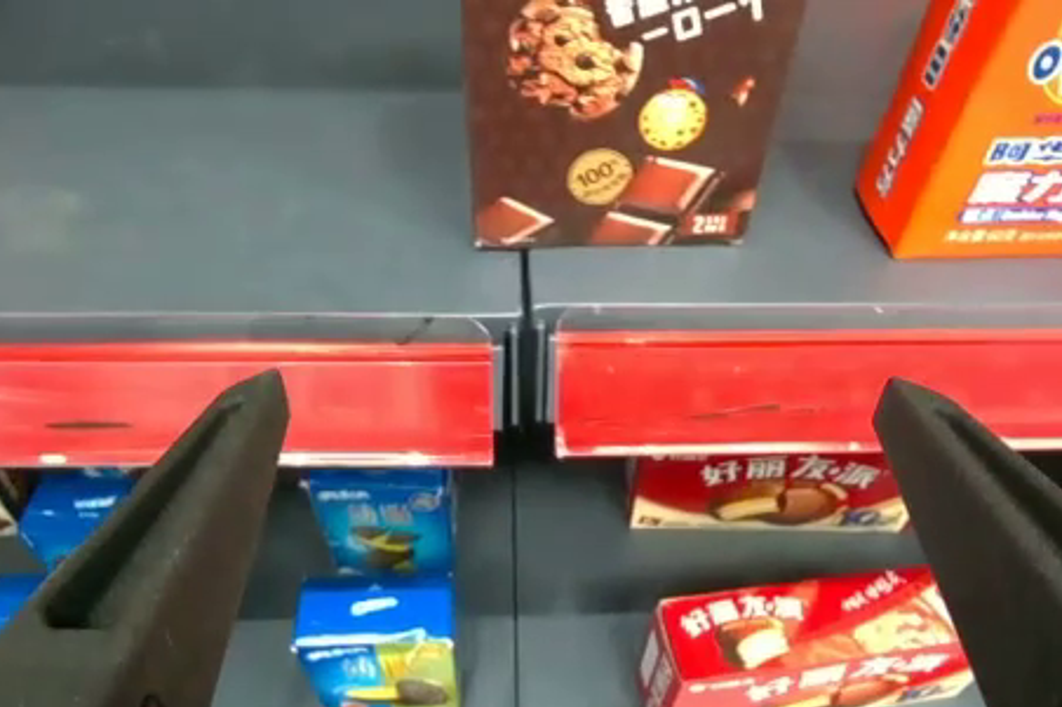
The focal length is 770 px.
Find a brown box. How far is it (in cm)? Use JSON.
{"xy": [621, 85], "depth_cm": 21.3}
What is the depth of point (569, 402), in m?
0.241
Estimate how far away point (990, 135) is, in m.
0.220
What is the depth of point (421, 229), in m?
0.265
